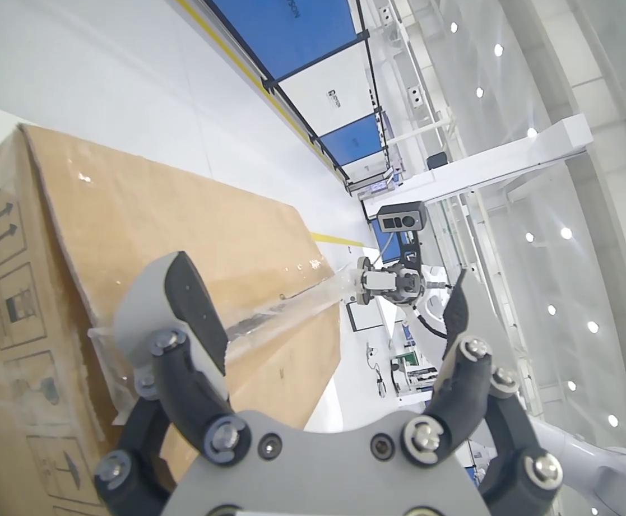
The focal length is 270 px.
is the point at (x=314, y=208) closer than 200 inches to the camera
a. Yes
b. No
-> a
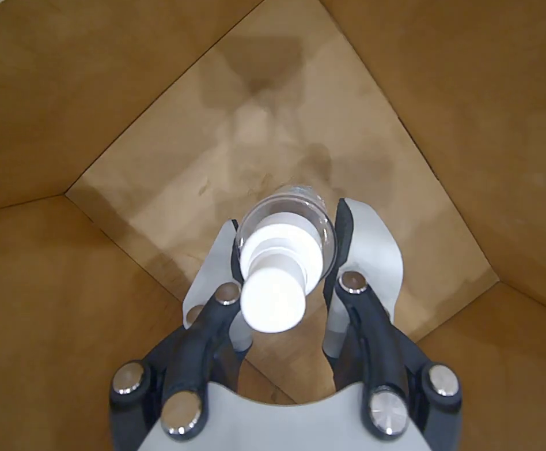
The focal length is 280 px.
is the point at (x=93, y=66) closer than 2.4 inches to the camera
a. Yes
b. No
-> b
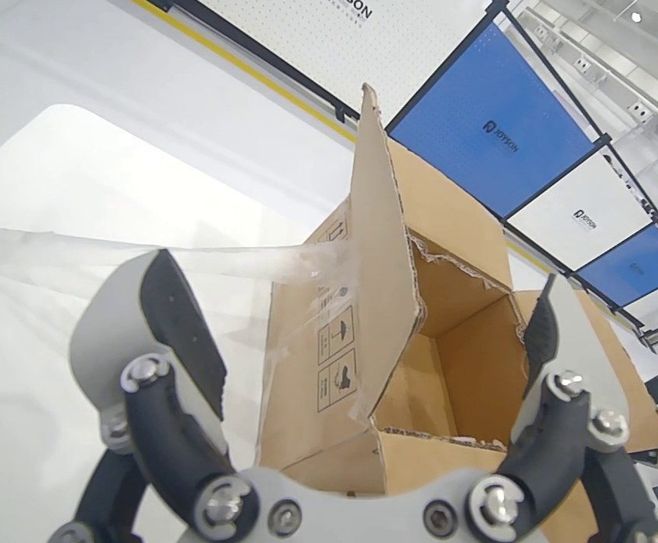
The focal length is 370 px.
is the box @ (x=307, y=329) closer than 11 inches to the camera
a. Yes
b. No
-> b
